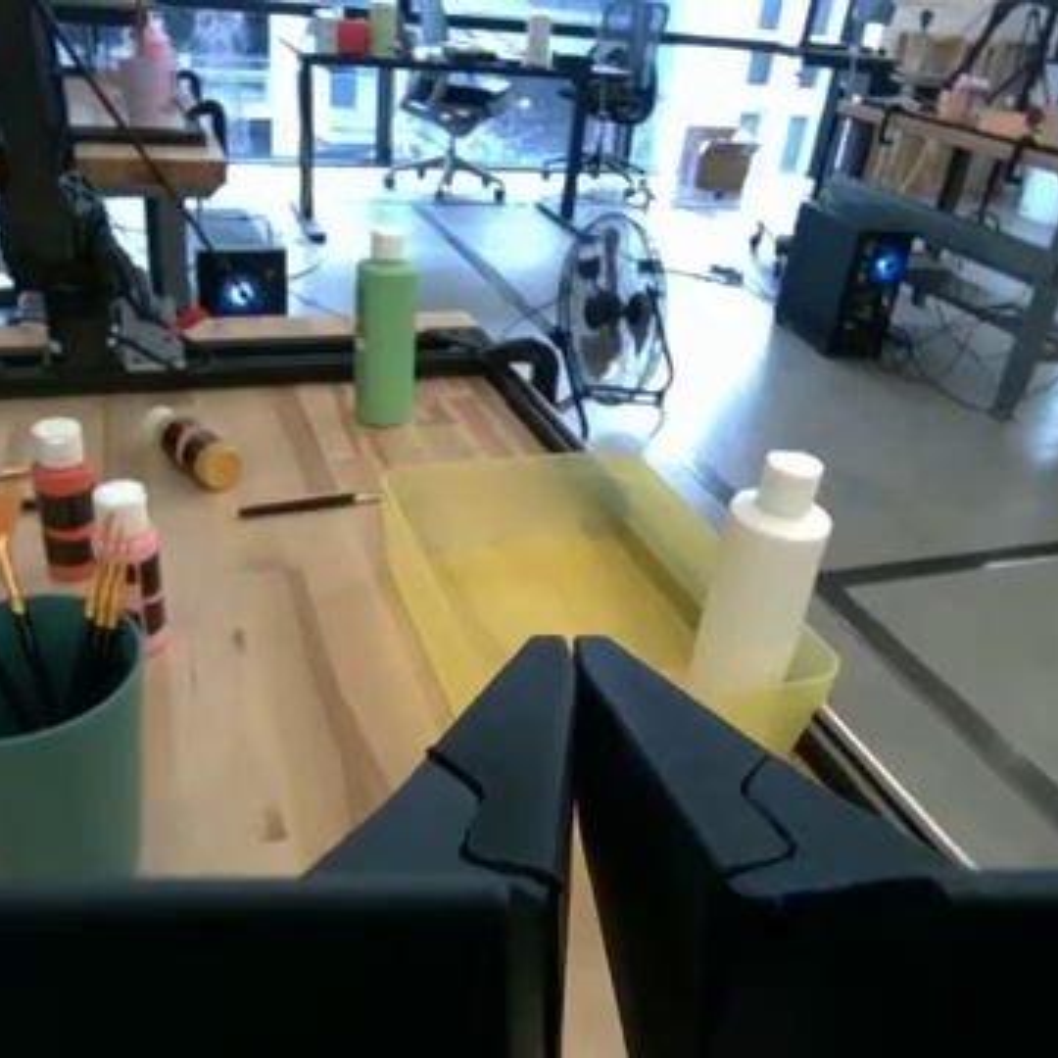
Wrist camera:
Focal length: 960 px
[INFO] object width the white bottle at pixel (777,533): 2 inches.
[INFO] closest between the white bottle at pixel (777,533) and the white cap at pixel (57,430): The white bottle.
